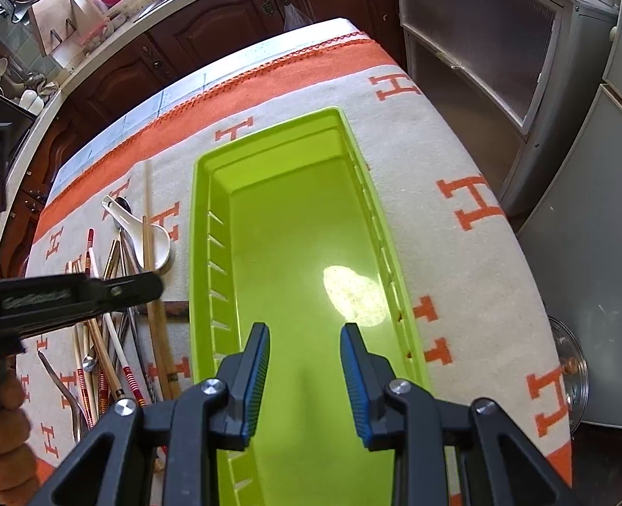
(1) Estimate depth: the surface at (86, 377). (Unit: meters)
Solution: 0.214 m
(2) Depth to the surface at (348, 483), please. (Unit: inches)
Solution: 5.2 in
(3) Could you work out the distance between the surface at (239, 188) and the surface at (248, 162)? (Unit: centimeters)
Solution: 2.7 cm
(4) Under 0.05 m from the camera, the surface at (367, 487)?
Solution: nope
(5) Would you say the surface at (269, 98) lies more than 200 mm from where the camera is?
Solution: yep
